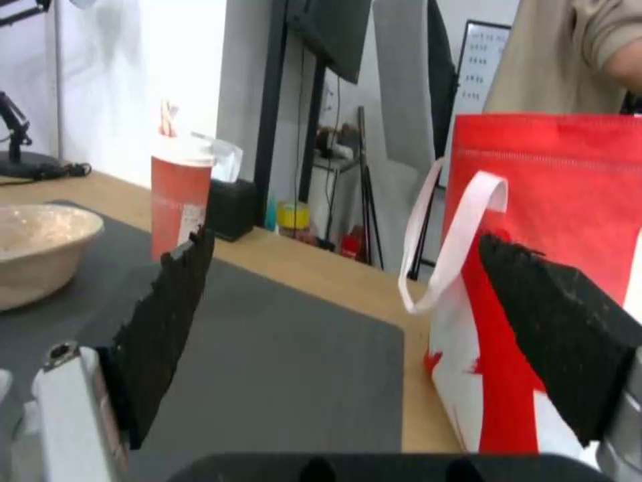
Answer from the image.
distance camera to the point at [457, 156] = 0.305 m
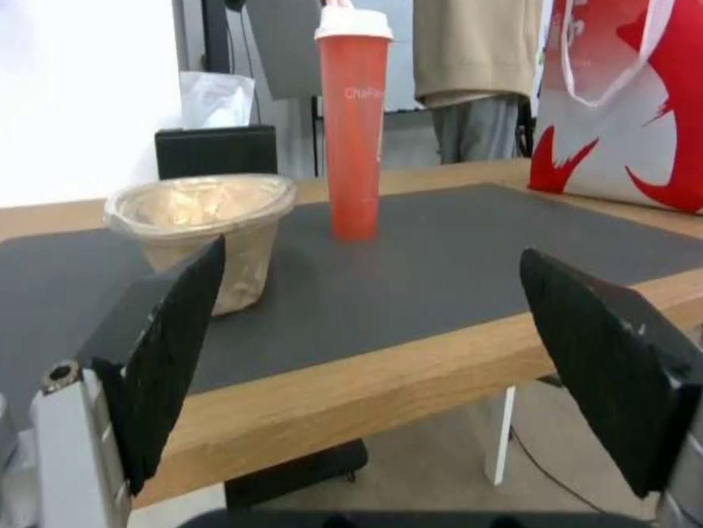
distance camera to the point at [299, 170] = 2.909 m
